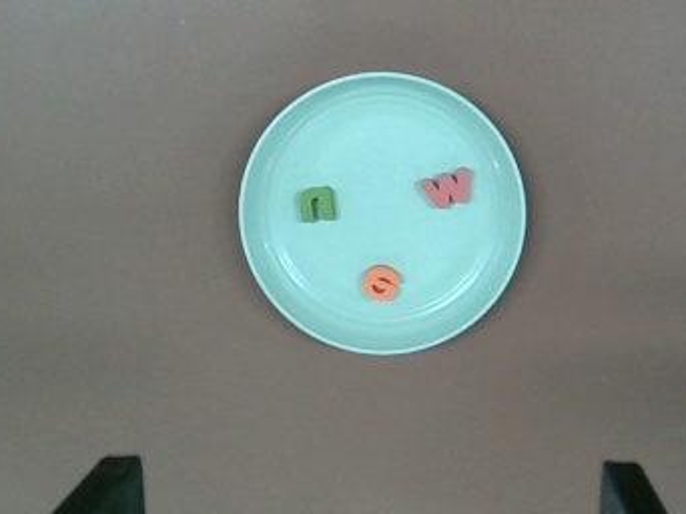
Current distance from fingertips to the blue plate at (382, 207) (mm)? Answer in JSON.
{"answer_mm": 397}
